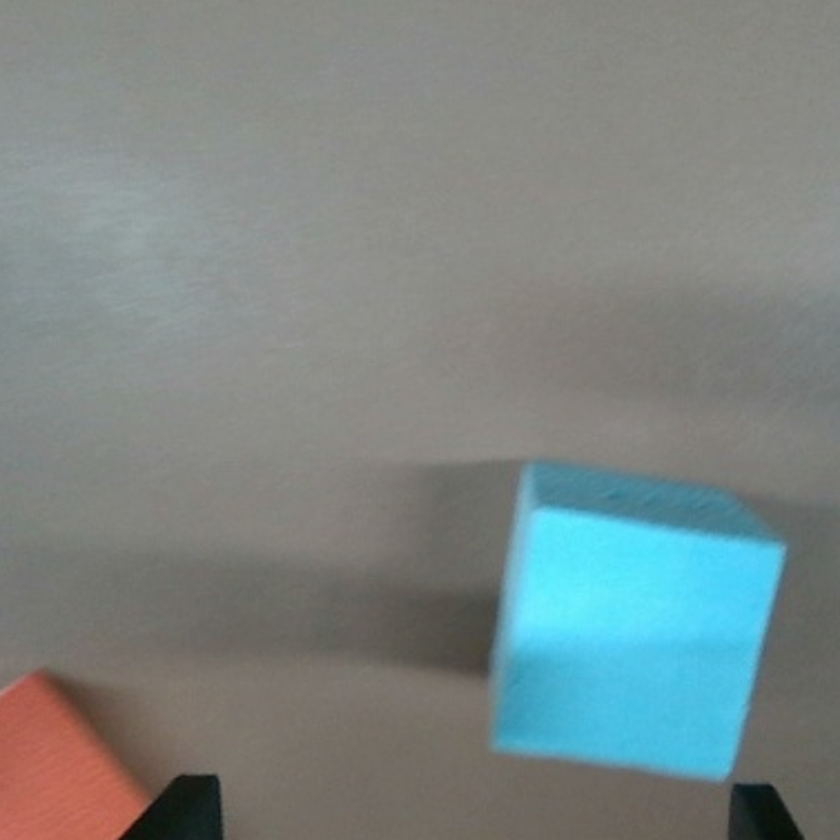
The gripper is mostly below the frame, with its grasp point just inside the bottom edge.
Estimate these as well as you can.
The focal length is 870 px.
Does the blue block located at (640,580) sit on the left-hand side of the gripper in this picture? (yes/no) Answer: No
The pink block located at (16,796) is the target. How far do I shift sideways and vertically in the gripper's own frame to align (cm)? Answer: You'd move 12.7 centimetres left and 2.2 centimetres down.
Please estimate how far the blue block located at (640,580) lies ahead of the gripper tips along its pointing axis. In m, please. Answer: About 0.037 metres, forward only.
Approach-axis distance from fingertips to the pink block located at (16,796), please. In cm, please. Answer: About 6.1 centimetres along the axis.
